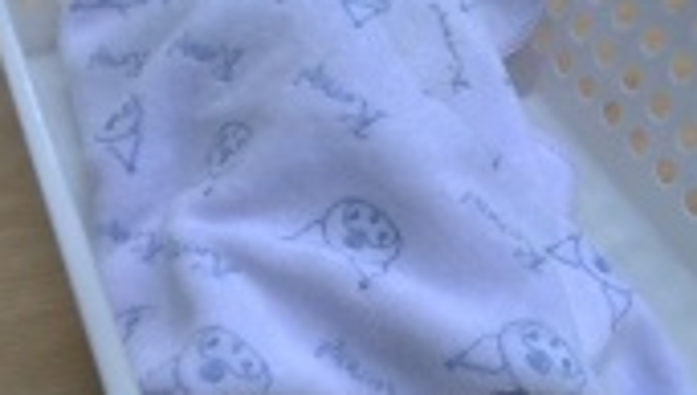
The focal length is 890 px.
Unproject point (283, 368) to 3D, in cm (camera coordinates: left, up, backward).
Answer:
(1.5, -3.8, -19.5)

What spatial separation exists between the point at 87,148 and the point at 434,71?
0.117m

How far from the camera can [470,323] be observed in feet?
0.661

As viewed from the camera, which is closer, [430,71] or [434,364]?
[434,364]

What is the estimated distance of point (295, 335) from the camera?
0.205 metres

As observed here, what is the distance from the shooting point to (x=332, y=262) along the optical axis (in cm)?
21.0

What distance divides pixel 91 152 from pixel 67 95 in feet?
0.217

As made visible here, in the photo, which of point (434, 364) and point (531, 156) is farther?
point (531, 156)

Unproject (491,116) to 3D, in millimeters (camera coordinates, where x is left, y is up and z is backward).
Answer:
(-41, 24, -273)

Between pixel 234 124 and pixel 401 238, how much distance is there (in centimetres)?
5.8

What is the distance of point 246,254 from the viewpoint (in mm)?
213

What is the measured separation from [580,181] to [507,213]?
0.364 feet

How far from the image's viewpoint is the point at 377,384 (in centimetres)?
20.4

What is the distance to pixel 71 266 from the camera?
165 millimetres

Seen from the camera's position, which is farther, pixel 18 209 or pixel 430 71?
pixel 18 209

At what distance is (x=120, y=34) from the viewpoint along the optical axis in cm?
29.2

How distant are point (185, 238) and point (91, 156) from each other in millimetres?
63

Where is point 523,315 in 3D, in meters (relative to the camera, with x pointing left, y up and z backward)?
(-0.039, -0.027, -0.207)

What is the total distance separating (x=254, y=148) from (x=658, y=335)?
11.9 centimetres

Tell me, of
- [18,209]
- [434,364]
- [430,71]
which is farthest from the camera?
[18,209]

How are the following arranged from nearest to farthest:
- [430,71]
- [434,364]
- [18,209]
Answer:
1. [434,364]
2. [430,71]
3. [18,209]

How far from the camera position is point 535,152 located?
0.942ft

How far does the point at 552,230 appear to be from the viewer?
0.243 metres
